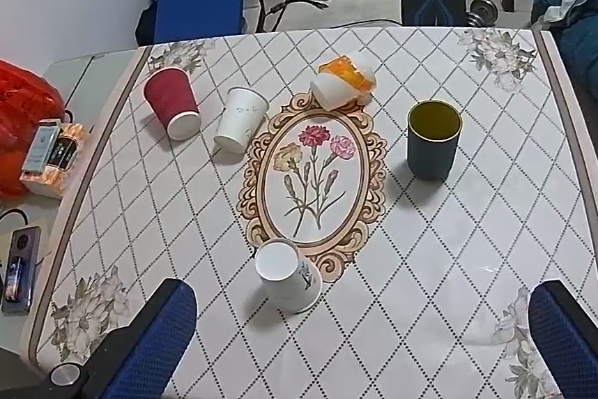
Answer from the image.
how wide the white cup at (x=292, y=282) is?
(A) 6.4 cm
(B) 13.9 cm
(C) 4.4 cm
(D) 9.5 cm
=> A
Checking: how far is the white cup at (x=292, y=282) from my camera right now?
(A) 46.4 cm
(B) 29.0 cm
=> A
